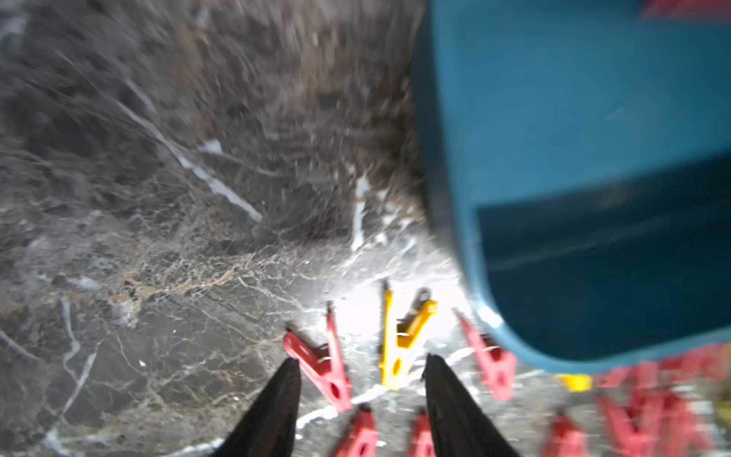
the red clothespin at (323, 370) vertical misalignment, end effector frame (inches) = down: 2.1
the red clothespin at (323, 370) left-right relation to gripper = left
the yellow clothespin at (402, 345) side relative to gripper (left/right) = right
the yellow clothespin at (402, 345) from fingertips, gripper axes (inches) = right: 1.0 / down: 1.6 / forward: 1.6
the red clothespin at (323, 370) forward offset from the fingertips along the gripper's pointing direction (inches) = 1.4
